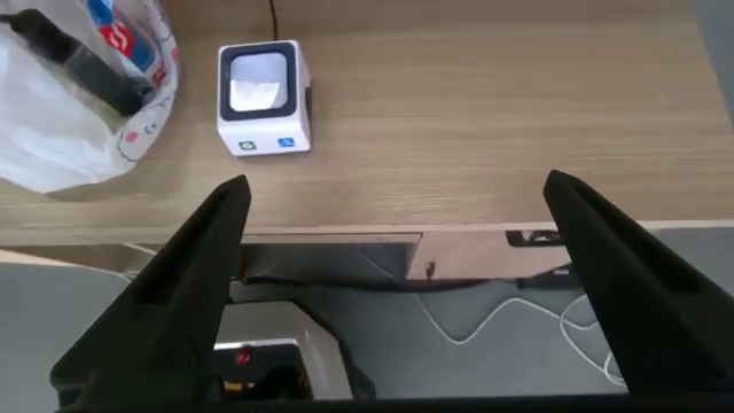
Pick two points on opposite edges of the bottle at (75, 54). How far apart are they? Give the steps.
Physical size: about 3.5 cm
Edges: (63, 72), (82, 45)
Size in the image = sqrt((82 - 63)^2 + (72 - 45)^2) = 33 px
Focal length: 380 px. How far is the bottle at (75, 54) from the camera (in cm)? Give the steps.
Distance from the camera = focal length * physical size / size in the image = 380 * 3.5 / 33 = 40.3 cm
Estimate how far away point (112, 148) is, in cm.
39.6
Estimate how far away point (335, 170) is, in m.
0.444
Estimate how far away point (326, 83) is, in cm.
48.3
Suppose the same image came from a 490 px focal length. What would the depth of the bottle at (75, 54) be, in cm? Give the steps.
Distance from the camera = focal length * physical size / size in the image = 490 * 3.5 / 33 = 52.0 cm
